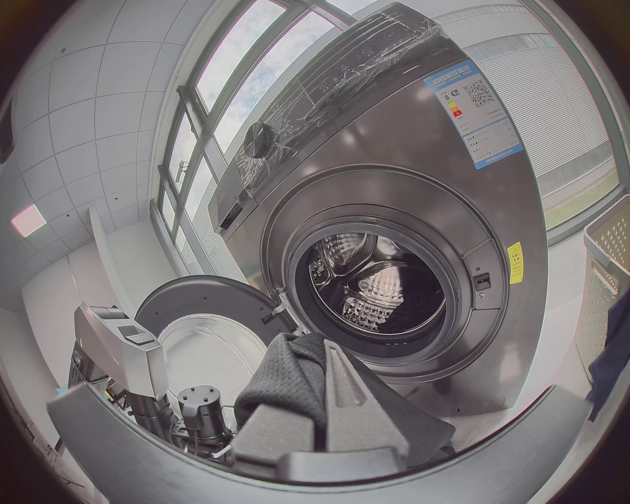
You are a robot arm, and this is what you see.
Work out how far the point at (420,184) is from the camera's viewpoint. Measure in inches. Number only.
6.5
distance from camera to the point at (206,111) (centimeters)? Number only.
124.1
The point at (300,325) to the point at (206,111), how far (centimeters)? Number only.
212.4
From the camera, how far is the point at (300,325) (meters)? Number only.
0.411
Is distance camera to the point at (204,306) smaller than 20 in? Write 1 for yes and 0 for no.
1
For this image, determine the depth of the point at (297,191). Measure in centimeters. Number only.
25.3
